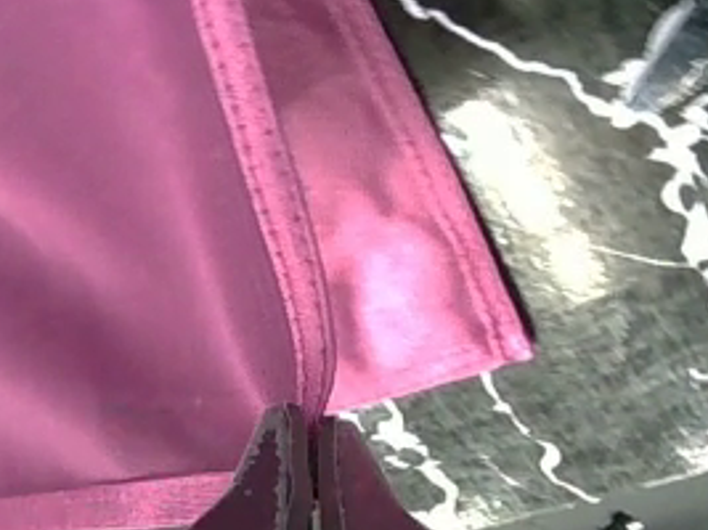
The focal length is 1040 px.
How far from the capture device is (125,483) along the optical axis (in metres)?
0.254

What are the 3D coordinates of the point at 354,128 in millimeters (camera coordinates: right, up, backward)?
(0, 26, -201)

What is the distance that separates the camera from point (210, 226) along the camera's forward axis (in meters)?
0.209

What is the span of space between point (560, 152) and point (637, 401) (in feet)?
0.196

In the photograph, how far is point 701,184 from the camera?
0.188 metres

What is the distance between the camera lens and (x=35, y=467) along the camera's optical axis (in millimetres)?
263

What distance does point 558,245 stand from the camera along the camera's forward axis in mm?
204

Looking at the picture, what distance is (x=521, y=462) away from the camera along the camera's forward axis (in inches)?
9.38

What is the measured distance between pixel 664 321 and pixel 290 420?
9.6 centimetres

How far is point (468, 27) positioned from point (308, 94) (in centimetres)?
3.3

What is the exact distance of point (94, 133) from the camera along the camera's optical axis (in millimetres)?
210

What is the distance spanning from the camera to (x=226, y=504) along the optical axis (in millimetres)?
105

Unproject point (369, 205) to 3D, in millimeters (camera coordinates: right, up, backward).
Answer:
(3, 12, -208)

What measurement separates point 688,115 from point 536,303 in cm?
5.0

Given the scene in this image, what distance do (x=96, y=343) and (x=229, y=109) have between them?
79 mm

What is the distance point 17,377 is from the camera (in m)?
0.251

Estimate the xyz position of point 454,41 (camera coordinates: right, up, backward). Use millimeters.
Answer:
(18, 40, -188)

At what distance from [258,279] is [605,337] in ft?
0.235
